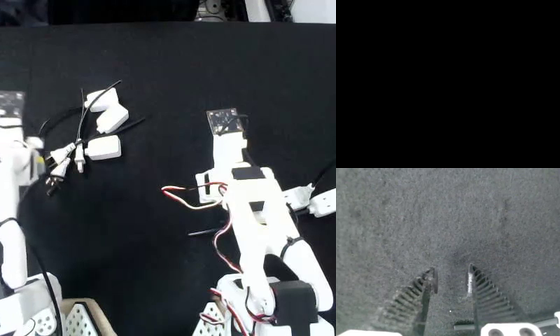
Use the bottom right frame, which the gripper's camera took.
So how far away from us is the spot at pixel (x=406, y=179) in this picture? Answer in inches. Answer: 5.0 inches
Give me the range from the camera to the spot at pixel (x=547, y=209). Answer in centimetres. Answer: 12.6 centimetres
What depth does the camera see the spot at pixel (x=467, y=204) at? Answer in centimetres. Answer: 12.7 centimetres
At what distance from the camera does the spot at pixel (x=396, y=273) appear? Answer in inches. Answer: 5.5 inches
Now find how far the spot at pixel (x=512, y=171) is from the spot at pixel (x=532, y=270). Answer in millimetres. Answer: 69 millimetres
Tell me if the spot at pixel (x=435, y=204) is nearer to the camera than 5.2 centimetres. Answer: no
